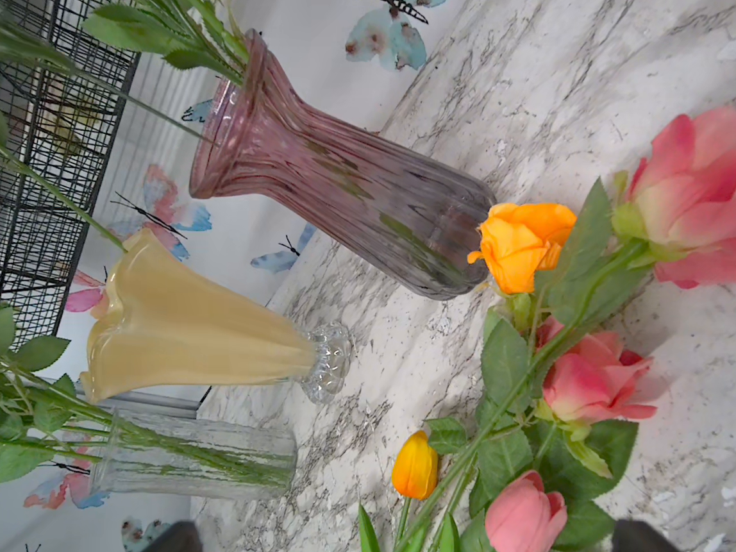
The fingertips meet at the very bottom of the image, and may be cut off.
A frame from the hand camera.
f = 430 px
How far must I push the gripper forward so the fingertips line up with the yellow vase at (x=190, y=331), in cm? 25.5 centimeters
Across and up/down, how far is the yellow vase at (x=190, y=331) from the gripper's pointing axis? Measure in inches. Left 7.0 inches and down 3.7 inches
